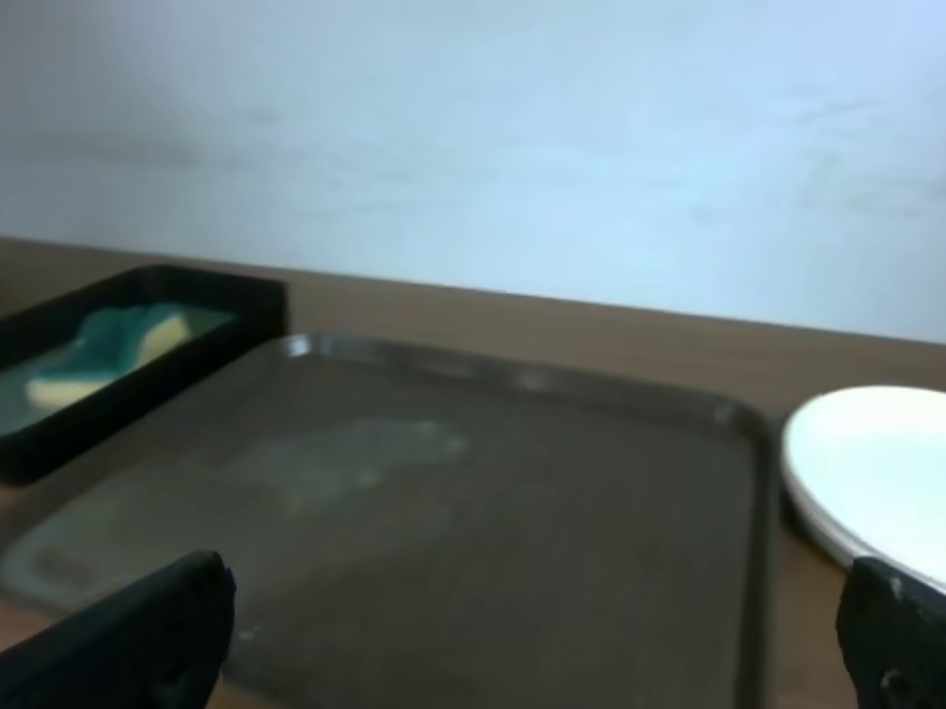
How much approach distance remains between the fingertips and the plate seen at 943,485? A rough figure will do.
24 cm in the pointing direction.

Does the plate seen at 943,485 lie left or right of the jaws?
The plate seen at 943,485? right.

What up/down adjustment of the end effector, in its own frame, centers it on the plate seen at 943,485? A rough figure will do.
You'd move 16 cm down.

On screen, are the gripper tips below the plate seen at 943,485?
Yes.

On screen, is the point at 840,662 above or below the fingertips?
The point at 840,662 appears below the fingertips in the 2D image.

